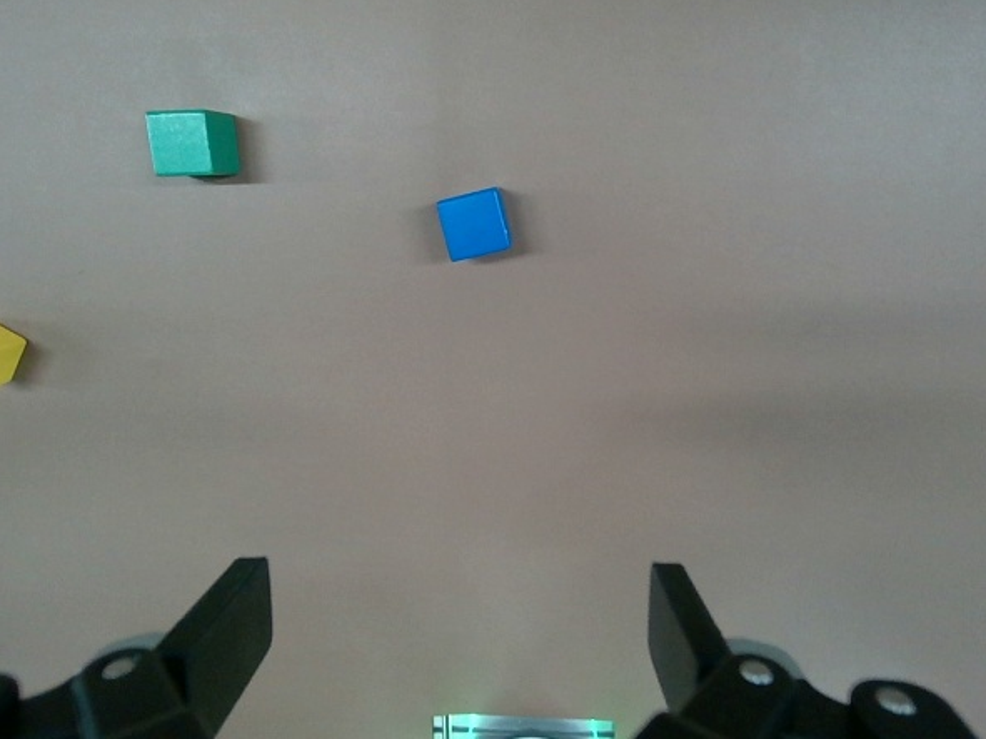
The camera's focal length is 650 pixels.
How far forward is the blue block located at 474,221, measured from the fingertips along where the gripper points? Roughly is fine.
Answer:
About 36cm, forward only.
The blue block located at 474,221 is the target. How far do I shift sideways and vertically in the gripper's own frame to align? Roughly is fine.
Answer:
Move 1cm left and 11cm up.
